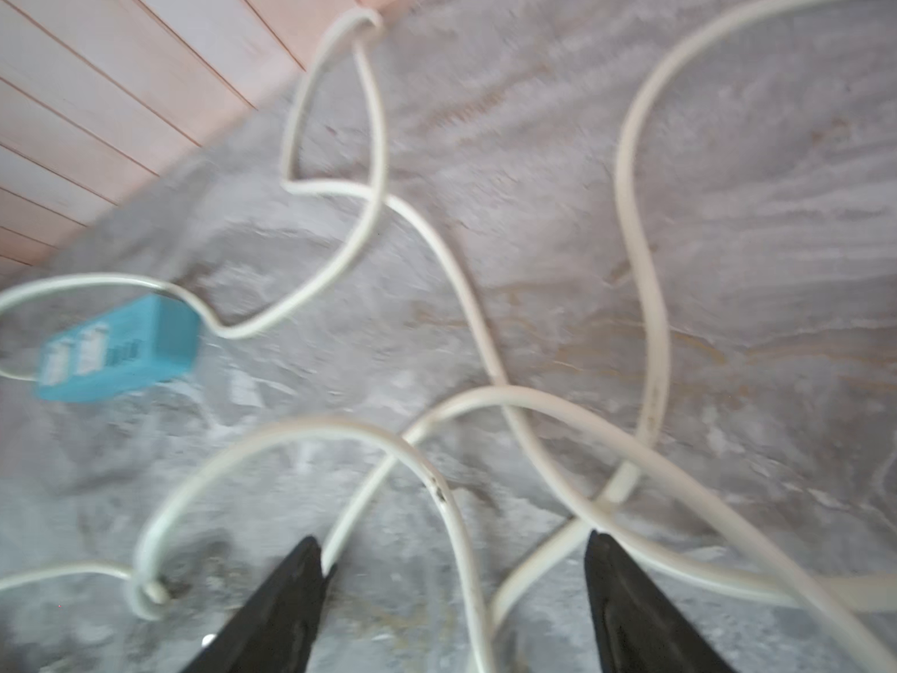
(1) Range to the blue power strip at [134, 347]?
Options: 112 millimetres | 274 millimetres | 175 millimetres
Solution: 274 millimetres
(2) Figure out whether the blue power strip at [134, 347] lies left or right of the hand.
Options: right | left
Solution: left
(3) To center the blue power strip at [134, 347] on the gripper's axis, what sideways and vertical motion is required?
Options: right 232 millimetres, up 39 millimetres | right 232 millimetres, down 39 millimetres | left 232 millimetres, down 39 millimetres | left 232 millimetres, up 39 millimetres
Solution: left 232 millimetres, down 39 millimetres
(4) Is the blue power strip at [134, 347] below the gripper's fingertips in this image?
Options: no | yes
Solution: no
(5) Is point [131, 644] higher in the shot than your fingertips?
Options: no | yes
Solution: no
